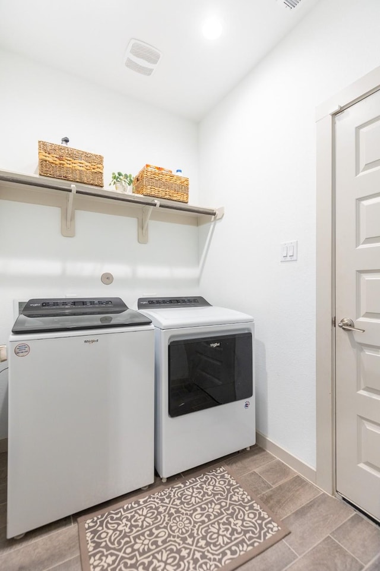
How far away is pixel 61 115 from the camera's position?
1.97m

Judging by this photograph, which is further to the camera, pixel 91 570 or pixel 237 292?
pixel 237 292

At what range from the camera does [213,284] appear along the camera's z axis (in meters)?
2.36

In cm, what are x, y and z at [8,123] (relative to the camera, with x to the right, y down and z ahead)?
(-123, -109, 180)

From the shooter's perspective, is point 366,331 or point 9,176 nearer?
point 366,331

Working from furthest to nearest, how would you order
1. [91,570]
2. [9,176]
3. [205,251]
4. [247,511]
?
[205,251] > [9,176] > [247,511] > [91,570]

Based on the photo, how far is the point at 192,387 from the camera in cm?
157

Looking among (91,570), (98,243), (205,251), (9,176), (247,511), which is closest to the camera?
(91,570)

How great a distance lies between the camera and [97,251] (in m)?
2.08

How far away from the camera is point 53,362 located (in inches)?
47.5

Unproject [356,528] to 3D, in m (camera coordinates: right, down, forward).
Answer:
(0.75, 1.10, 1.21)

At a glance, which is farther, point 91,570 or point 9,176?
point 9,176

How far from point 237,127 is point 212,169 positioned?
396 millimetres

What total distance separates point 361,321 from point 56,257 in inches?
77.1

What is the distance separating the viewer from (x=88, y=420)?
128 centimetres

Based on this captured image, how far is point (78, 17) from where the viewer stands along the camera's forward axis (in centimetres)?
156

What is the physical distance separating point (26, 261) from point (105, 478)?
4.69 feet

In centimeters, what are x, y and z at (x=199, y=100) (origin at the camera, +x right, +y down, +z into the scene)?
(8, -158, 228)

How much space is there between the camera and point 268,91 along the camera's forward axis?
179cm

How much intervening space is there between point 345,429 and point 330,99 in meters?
1.70

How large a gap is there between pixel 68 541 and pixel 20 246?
1.66m

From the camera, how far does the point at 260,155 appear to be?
6.10 ft

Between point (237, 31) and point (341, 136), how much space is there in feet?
3.23
